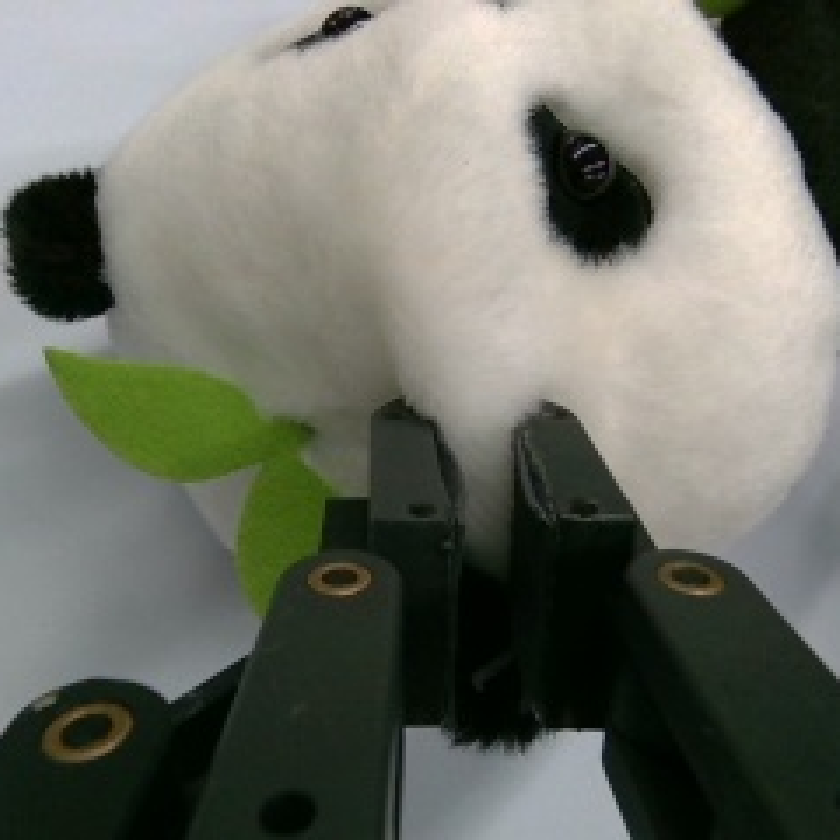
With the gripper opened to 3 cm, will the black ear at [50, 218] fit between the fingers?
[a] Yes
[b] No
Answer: [a] Yes
